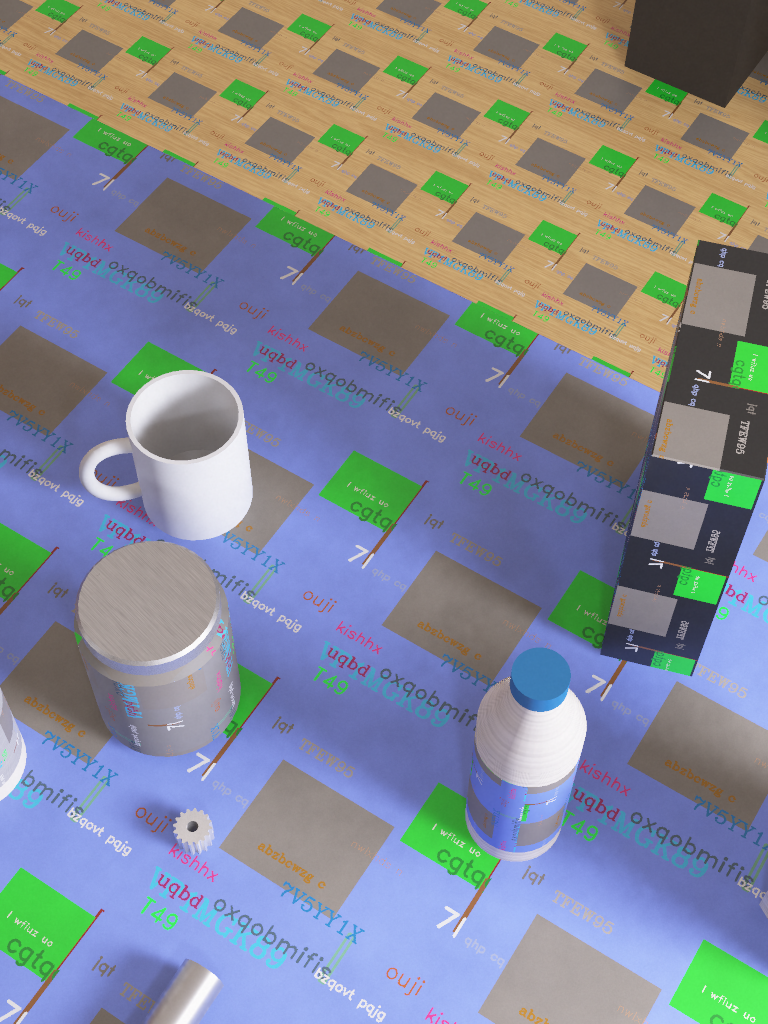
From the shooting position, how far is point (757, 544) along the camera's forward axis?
1050mm

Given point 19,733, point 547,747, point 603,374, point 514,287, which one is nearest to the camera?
point 547,747

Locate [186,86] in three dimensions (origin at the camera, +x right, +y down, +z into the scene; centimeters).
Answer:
(-30.5, -65.7, 241.3)

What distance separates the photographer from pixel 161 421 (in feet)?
3.429

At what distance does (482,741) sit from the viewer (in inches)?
32.64

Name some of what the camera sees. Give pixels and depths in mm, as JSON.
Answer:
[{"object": "mug", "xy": [181, 433], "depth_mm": 1067}, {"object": "jar", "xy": [158, 648], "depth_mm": 869}]

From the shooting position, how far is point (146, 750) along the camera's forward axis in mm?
953

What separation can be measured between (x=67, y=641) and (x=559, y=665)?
365 millimetres

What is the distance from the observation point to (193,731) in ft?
3.079

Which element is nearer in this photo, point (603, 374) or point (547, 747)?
point (547, 747)

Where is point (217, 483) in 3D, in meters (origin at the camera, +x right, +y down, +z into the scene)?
(-0.107, -0.018, 1.004)

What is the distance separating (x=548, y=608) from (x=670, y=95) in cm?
158.9

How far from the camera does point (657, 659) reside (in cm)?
98.9

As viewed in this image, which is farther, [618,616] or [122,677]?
[618,616]

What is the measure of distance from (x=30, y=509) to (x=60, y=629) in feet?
0.321

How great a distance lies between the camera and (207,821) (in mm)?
924

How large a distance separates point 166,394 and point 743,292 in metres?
0.378

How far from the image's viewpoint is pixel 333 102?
2395 millimetres
